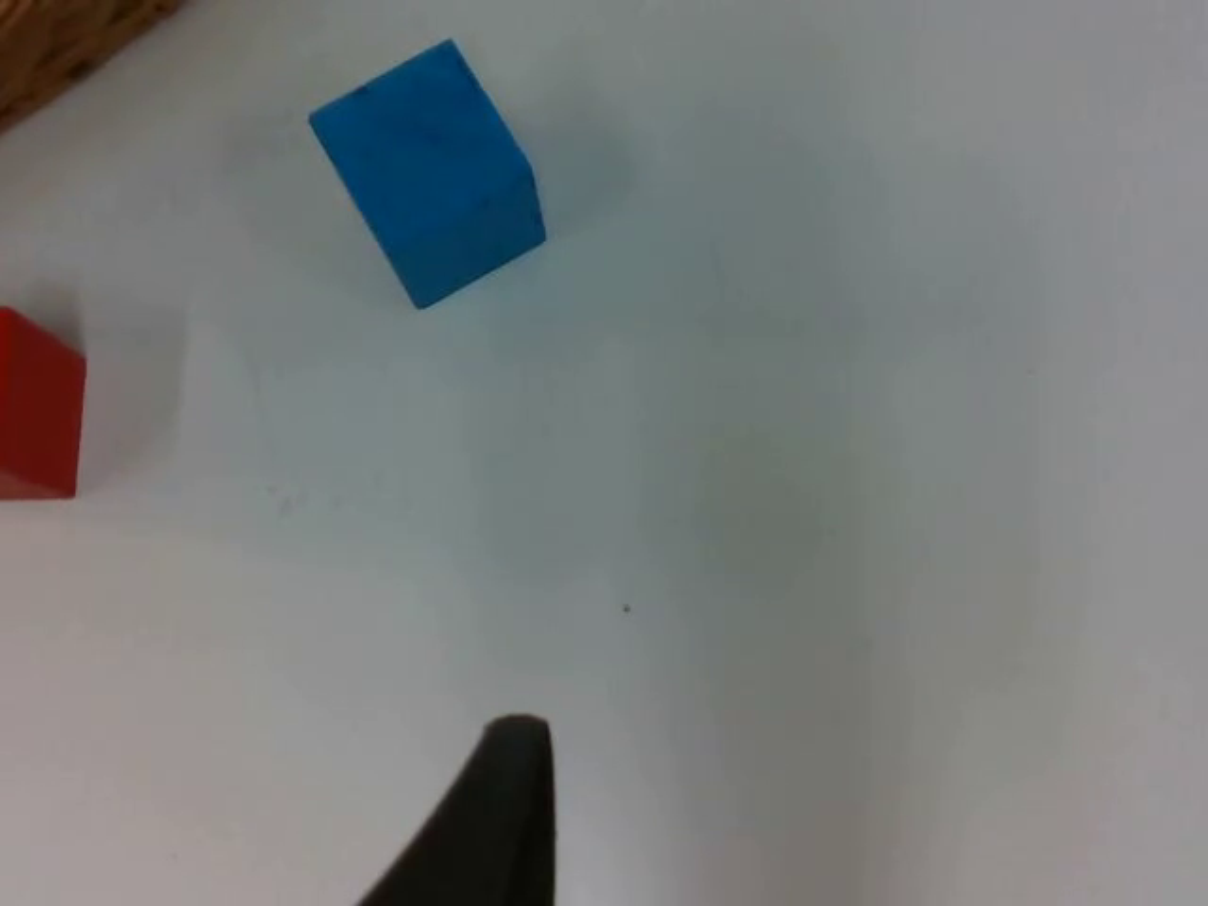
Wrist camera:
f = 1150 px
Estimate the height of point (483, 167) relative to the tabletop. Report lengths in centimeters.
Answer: 4.8 centimetres.
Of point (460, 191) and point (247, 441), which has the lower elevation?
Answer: Point (247, 441).
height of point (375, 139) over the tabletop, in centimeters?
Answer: 4.9 centimetres.
